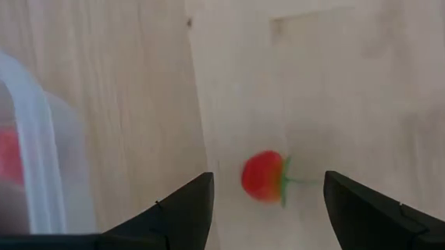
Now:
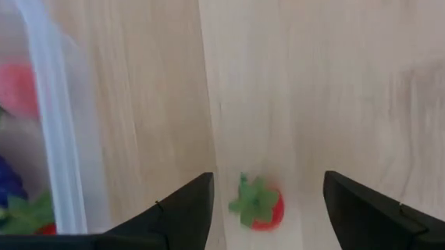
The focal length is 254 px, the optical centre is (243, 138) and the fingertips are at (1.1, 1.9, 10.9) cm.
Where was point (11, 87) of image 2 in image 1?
out of view
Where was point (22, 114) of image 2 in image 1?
[7, 181]
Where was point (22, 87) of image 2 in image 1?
[8, 156]
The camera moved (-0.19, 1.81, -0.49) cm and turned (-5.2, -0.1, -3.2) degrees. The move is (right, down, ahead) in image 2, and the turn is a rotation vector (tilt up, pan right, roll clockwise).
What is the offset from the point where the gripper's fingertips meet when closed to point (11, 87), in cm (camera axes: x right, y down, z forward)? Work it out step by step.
Same point in image 1: out of view, so can't triangulate
Depth ≈ 12.6 cm
Right of the camera ≈ -11.7 cm
Down from the camera ≈ -2.6 cm
From the fingertips = (right, down, depth) − fingertips = (-11.7, -2.6, 12.6) − (1.1, 1.9, 10.9) = (-12.8, -4.5, 1.7) cm
Between the fingers? no
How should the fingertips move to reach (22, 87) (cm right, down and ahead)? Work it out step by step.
Same point in image 1: (8, 156)
Lens distortion: small
With the camera's turn undone = (8, 156) rotated by (5.2, 0.1, 3.2) degrees = (9, 120)
Disparity in y = 120 − 87 = 33 px
Pixels from centre = 120 − 138 = -18 px
Depth = (focal length × move down − pixels from centre × move ahead) / disparity = (254 × 1.81 − (-18) × (-0.49)) / 33 = (459.74 − 8.82) / 33 = 450.92 / 33 = 13.7 cm
Right of the camera ≈ -12.1 cm
Down from the camera ≈ -2.8 cm
From the fingertips = (right, down, depth) − fingertips = (-12.1, -2.8, 13.7) − (1.1, 1.9, 10.9) = (-13.2, -4.7, 2.8) cm
Between the fingers? no
